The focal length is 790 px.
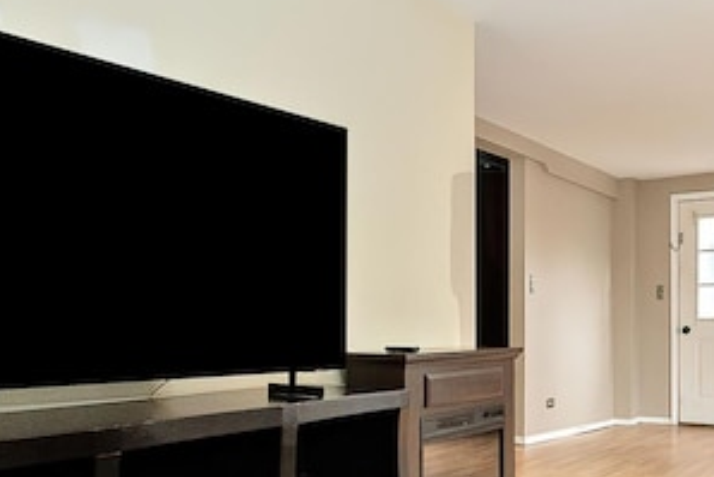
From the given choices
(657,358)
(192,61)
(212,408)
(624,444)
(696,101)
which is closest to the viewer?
(212,408)

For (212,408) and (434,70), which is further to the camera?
(434,70)

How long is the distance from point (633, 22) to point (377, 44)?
1.32m

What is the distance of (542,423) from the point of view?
6.01 metres

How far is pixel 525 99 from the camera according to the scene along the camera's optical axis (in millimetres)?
4938

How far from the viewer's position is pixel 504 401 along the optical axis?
10.2 ft

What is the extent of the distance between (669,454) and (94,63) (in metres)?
4.78

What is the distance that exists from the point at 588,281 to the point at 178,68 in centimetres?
513

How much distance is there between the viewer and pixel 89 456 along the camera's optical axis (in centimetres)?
160

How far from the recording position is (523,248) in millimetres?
5920

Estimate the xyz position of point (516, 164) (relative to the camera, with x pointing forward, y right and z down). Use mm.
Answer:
(5939, 1220, -555)

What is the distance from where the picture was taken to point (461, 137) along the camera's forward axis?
3571 millimetres

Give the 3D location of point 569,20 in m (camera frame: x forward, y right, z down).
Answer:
(3.68, 0.99, -1.00)

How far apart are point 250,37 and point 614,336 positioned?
217 inches

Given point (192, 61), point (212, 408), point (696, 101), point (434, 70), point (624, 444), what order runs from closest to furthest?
1. point (212, 408)
2. point (192, 61)
3. point (434, 70)
4. point (696, 101)
5. point (624, 444)

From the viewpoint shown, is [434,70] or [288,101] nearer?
[288,101]

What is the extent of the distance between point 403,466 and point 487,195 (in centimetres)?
394

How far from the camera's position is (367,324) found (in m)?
2.99

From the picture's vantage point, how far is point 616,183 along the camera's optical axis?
725 cm

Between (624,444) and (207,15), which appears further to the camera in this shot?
(624,444)

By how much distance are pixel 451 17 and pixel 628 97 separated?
170 cm

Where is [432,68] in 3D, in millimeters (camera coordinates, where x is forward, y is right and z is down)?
(3458, 340, -719)

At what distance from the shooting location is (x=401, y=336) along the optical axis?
3135 mm
